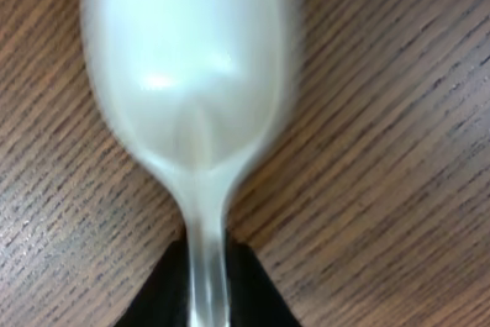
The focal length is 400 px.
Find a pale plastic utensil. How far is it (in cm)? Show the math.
Position in the image: (189, 15)
Edge pixels: (104, 114), (285, 114)
Size in the image = 285 - 104 = 181 px
Real size ≈ 4.1 cm
Distance = focal length * real size / size in the image = 400 * 4.1 / 181 = 9.1 cm
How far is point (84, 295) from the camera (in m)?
0.100
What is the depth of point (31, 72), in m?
0.088
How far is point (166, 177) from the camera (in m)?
0.093
